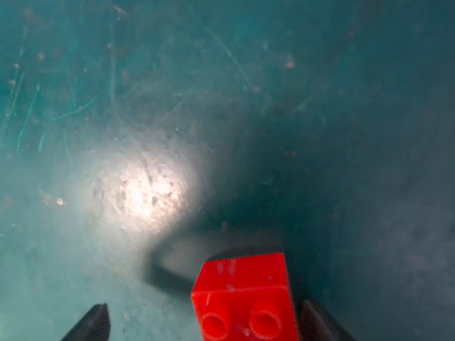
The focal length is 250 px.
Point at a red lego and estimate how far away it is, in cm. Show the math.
Pixel: (242, 290)
Opposite edges: (203, 335), (294, 318)
Size in the image = sqrt((294 - 203)^2 + (335 - 318)^2) = 93 px
True size ≈ 2.9 cm
Depth = focal length * true size / size in the image = 250 * 2.9 / 93 = 7.8 cm
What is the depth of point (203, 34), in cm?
8.3
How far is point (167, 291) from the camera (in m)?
0.110
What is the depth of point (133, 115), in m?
0.096
